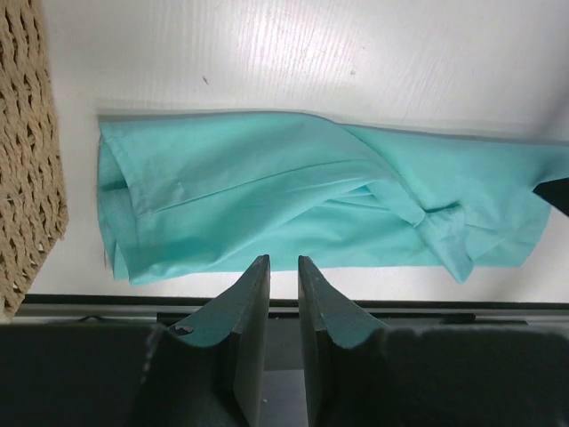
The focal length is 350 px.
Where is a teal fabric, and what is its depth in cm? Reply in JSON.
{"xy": [204, 193], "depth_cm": 33.0}
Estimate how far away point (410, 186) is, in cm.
38.6
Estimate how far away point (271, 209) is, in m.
0.330
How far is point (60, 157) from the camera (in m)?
0.313
